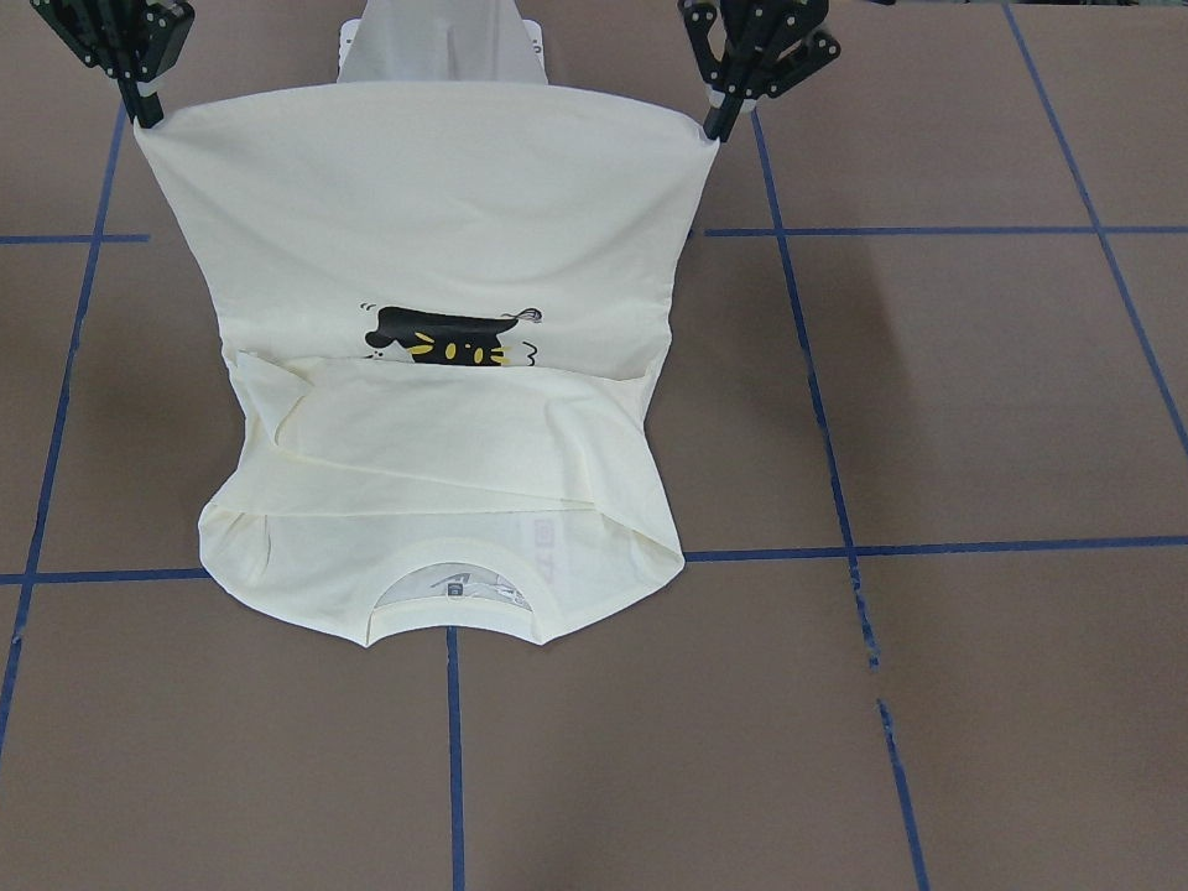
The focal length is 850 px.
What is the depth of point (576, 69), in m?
1.111
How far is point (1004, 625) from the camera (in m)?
0.829
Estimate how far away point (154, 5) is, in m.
0.588
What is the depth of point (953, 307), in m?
0.983
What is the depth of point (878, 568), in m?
0.849
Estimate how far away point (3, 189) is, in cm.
99.1
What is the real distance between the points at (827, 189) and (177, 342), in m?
0.790
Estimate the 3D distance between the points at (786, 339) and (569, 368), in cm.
25.7
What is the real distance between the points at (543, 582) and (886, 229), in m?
0.609
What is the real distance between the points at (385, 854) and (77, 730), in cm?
29.3
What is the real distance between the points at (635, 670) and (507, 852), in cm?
19.3
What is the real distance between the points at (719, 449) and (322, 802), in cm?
51.1
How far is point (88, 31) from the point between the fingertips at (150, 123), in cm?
7.7
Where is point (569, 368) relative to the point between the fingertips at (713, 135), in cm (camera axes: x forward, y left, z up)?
20.2, 10.3, -17.0
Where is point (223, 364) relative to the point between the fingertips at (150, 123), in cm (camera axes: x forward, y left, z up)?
23.1, 2.0, -16.6
